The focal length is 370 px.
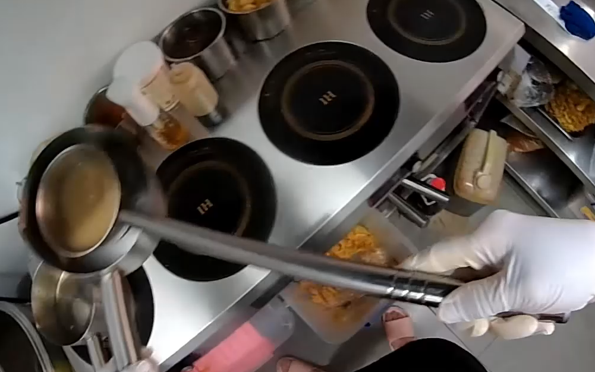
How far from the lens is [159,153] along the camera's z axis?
72.7 cm

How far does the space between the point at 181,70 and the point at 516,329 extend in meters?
0.599

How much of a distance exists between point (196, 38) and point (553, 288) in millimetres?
800

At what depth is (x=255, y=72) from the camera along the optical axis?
843 millimetres

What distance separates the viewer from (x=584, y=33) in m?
0.654

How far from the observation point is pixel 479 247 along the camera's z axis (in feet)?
0.613

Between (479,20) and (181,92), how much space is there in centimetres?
67.3

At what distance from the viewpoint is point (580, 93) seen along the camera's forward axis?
0.769 meters

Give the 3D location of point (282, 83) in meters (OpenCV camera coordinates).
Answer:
(-0.032, -0.217, 0.753)

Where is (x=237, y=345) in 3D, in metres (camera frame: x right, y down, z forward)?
(-0.148, 0.399, 0.844)

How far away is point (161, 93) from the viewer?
0.730 meters

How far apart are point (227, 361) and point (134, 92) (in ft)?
2.206

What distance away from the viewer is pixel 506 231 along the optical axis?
17.6 cm

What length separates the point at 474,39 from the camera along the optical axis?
70.5 centimetres

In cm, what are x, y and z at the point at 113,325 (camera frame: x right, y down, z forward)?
(-21.3, 16.5, 36.5)

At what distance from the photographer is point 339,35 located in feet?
2.564
